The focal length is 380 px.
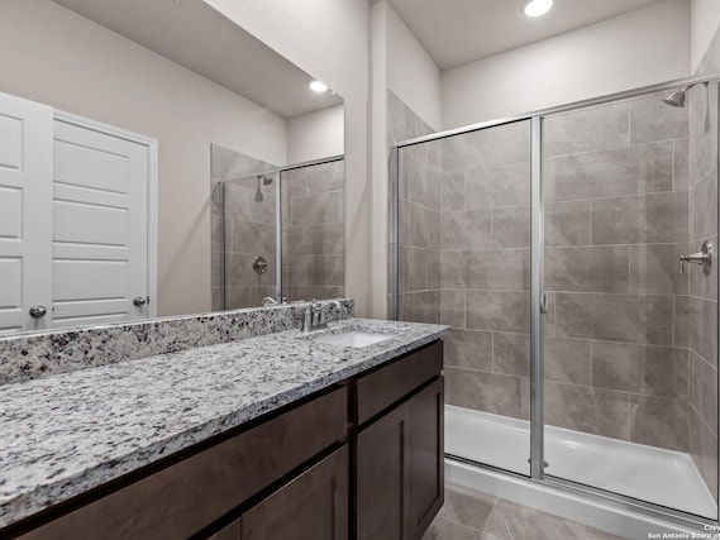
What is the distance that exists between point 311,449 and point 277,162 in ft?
3.79

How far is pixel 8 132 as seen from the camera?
810 millimetres

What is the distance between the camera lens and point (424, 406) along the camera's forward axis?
143cm

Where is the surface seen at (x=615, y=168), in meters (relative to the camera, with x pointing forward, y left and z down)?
(2.17, -1.45, -0.58)

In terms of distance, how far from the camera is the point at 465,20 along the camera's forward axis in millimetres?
2339

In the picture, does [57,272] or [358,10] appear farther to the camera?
[358,10]

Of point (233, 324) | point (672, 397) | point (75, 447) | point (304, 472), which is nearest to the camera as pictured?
point (75, 447)

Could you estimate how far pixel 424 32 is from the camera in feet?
8.06

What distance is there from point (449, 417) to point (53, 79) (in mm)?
2607

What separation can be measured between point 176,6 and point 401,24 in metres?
1.60

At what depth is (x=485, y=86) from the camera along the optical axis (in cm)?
275

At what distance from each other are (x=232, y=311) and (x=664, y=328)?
7.24 feet

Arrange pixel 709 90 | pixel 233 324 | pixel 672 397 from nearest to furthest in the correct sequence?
pixel 233 324 < pixel 709 90 < pixel 672 397

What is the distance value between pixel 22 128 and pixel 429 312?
86.5 inches

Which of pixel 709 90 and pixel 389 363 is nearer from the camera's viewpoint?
pixel 389 363

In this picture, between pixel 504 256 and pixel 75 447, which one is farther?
pixel 504 256

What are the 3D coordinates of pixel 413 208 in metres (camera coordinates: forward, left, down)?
(2.42, -0.34, -0.40)

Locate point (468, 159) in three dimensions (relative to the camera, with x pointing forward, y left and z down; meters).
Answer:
(2.58, -0.74, -0.75)

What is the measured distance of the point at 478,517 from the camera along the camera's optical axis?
1.74 meters

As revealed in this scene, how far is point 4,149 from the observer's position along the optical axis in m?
0.81

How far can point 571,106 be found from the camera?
185cm

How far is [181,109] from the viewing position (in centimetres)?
120

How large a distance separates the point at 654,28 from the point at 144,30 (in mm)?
2674
